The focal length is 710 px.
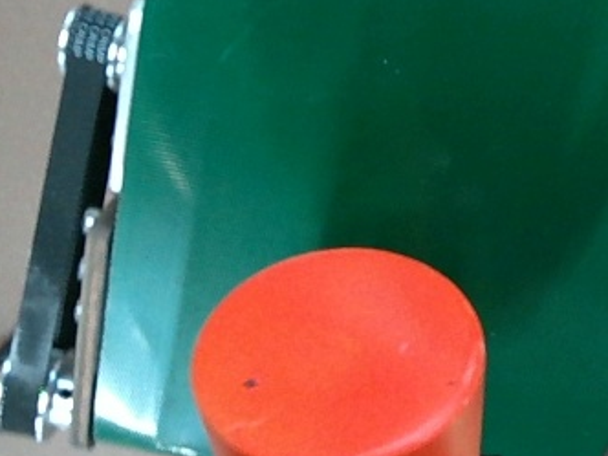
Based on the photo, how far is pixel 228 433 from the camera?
0.351ft

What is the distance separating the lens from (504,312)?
18.2 cm

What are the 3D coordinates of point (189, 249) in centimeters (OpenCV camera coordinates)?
(-2.8, 0.6, 18.5)

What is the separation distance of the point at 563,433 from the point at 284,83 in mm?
128

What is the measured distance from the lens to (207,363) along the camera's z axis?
117mm

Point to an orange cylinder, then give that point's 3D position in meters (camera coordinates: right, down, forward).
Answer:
(341, 365), at (0.006, 0.021, 0.111)

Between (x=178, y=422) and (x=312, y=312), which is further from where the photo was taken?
(x=178, y=422)

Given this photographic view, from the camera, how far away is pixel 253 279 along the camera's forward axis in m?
0.13

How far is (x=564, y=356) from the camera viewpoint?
7.34 inches

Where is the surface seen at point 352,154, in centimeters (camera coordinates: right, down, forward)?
(1.2, -1.7, 16.8)

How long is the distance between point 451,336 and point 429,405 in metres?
0.01

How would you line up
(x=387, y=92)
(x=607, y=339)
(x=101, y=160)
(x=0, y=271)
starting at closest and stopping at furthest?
1. (x=387, y=92)
2. (x=607, y=339)
3. (x=101, y=160)
4. (x=0, y=271)

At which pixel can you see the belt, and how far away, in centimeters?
(515, 17), 14.8 centimeters

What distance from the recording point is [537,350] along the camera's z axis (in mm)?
187

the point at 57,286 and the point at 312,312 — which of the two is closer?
the point at 312,312

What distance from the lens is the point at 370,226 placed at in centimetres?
17.5

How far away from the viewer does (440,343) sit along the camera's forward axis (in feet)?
0.36
